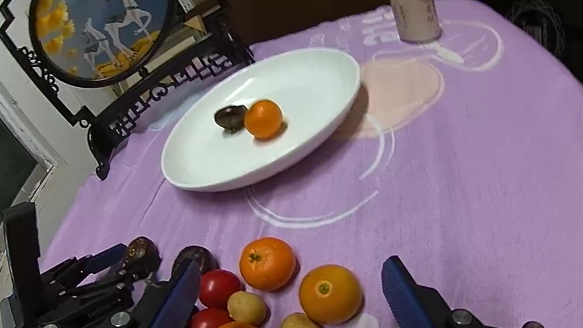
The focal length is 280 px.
More than 20mm wide: is that true of the orange at <331, 293>?
Answer: Yes
Please compare the black carved stand at <221, 50> and the white plate at <315, 85> and say which is nearer to the camera.
Answer: The white plate
